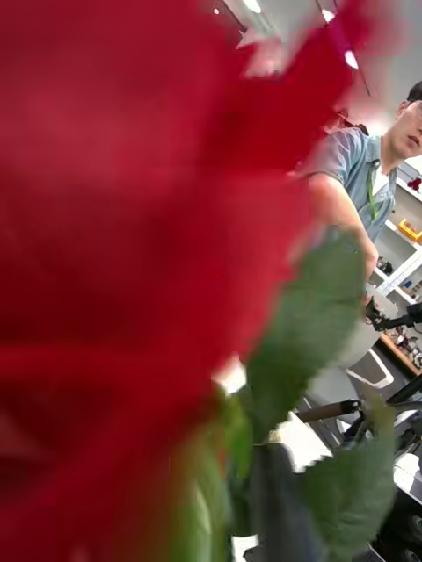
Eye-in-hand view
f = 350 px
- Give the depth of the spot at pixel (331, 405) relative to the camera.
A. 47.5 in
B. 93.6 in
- A
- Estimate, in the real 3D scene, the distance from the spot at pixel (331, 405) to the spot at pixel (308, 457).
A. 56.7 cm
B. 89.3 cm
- A
